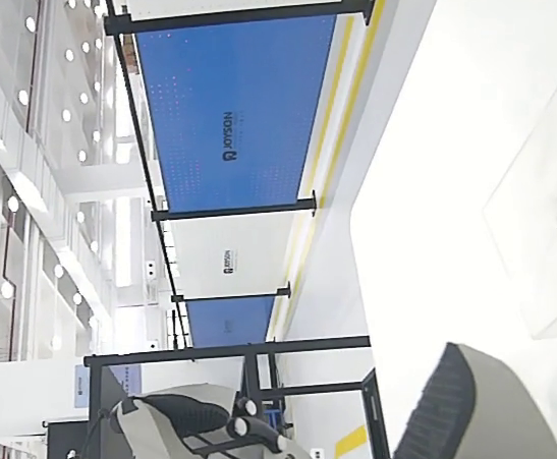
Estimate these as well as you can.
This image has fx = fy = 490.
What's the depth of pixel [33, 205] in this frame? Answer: 4.61 metres
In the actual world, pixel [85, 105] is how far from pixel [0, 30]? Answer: 1.16 metres
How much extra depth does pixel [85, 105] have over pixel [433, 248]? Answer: 5.10 metres
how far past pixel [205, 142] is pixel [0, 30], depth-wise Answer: 2.12 metres
